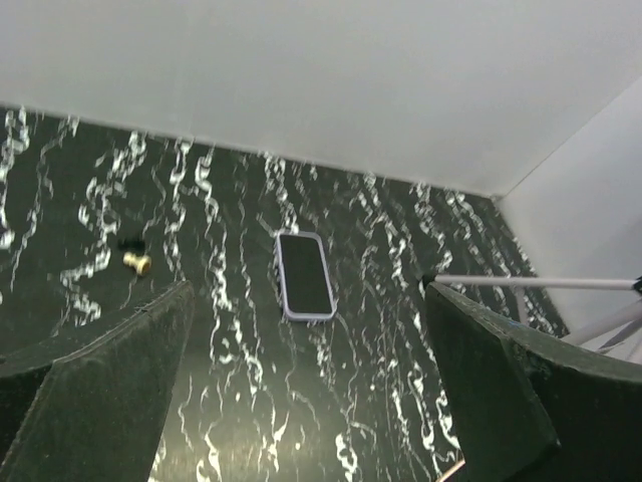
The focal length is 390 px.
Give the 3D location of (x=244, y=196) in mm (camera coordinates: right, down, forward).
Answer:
(-116, -80, 660)

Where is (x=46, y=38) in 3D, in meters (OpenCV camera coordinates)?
(-0.361, -0.277, 0.524)

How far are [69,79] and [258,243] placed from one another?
1.203 feet

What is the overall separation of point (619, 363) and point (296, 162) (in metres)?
0.72

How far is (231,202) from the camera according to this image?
2.102 feet

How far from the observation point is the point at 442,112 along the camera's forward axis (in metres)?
0.75

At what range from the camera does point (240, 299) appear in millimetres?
542

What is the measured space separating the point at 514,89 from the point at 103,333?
0.84 m

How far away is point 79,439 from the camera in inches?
3.07

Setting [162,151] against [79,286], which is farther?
[162,151]

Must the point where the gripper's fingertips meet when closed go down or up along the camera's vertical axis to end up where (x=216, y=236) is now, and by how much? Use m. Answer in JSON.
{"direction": "up", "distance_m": 0.030}

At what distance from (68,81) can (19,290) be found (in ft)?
1.06

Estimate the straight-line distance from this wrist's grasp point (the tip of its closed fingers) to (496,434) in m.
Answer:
0.08

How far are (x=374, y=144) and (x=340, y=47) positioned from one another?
22.0 cm

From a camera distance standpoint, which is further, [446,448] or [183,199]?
[183,199]

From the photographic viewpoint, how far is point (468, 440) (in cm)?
11.1

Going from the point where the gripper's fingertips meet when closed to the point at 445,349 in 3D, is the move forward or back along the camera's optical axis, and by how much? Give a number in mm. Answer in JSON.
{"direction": "back", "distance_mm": 19}

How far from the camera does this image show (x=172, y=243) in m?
0.55

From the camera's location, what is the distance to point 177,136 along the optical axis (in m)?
0.68

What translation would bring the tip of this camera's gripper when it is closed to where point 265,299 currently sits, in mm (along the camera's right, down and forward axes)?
(-67, 60, 408)

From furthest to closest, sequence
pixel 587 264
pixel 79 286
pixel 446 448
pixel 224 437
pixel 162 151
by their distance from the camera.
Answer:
1. pixel 587 264
2. pixel 162 151
3. pixel 446 448
4. pixel 79 286
5. pixel 224 437

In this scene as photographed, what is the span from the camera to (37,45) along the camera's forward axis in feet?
1.74

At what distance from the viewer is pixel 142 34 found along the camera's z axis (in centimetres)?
54.3

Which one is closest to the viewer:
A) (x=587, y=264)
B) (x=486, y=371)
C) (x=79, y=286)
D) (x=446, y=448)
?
(x=486, y=371)

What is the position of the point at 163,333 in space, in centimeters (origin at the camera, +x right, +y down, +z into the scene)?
(-4.6, 2.8, 12.0)

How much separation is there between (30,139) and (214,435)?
1.603ft
